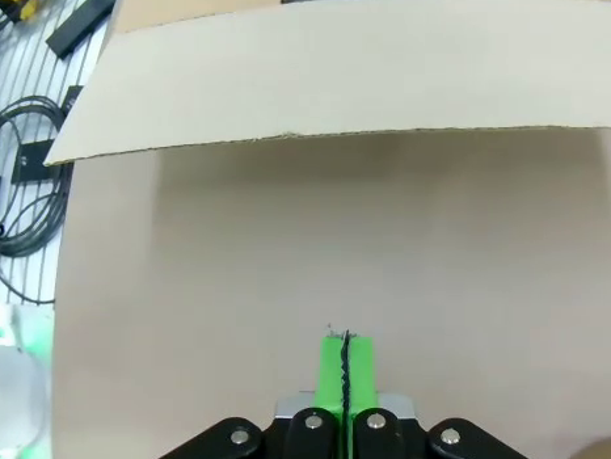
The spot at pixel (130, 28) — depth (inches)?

Roughly 11.7 in from the viewpoint.

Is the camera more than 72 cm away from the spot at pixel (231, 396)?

no

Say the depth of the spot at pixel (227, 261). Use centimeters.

About 35.1 cm from the camera.

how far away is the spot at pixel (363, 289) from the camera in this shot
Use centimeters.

Its depth is about 32.8 cm.

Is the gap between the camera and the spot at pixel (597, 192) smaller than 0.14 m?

no

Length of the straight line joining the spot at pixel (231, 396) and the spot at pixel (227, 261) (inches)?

They're about 3.9 in apart.

